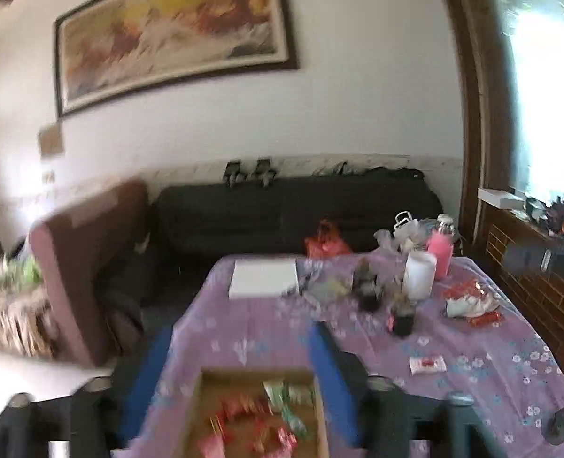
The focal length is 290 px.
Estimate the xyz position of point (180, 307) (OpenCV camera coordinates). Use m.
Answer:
(-0.483, 0.375, 1.289)

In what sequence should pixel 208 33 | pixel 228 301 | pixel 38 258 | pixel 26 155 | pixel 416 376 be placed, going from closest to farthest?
pixel 416 376 → pixel 228 301 → pixel 38 258 → pixel 208 33 → pixel 26 155

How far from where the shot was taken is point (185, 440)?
32.2 centimetres

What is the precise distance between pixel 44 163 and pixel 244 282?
2.319 metres

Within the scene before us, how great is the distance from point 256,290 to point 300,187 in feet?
3.562

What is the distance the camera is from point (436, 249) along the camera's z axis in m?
0.745

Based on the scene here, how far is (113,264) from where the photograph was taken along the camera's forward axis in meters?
1.410

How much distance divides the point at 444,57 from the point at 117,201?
247.1 centimetres

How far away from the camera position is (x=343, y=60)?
166.0cm

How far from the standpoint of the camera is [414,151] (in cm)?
182.6

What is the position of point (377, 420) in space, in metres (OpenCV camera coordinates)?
(0.027, 0.049, 0.061)

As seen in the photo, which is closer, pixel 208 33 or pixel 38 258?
pixel 38 258

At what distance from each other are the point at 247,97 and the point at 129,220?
108.8 centimetres

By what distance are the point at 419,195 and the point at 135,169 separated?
1965mm

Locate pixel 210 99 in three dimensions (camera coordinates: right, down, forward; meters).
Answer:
(-0.442, -0.866, 1.740)

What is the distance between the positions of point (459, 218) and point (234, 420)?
1908 mm

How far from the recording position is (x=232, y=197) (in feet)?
5.709

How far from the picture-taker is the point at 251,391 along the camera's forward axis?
440 millimetres

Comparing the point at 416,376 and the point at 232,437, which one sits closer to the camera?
the point at 232,437

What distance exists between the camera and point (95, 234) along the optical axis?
4.245 ft

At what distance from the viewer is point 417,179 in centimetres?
175.0

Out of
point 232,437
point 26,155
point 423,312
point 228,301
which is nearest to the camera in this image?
point 232,437

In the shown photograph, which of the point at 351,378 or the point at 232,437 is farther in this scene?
the point at 232,437
